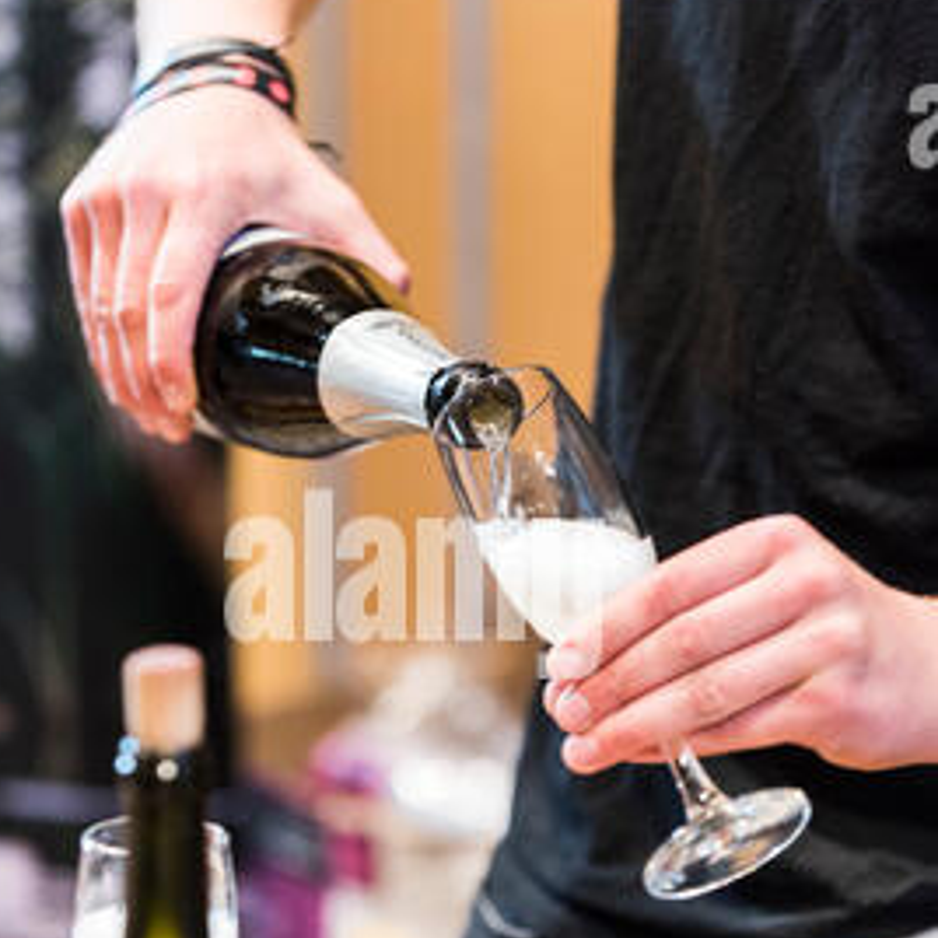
Prompt: Does the leather bracelet @ 215,82 lie beyond 6.4 ft of the camera?
Response: No.

Prompt: What depth does the camera see the bottle cork at (feet)?
Response: Roughly 3.7 ft.

Prompt: farther from camera: pixel 743,491 or the champagne flute @ 568,586?
Response: Pixel 743,491 sits farther back.

Prompt: Find which of pixel 817,673 and pixel 215,243 lies farther from the camera.
Response: Pixel 215,243 is the farther one.

Prompt: I want to know how far the leather bracelet @ 215,82 is from pixel 215,243. Measure in feet.
Response: Straight line: 0.3 ft.

Prompt: Is pixel 96,904 more distant from the camera than 7 ft?
Response: No.

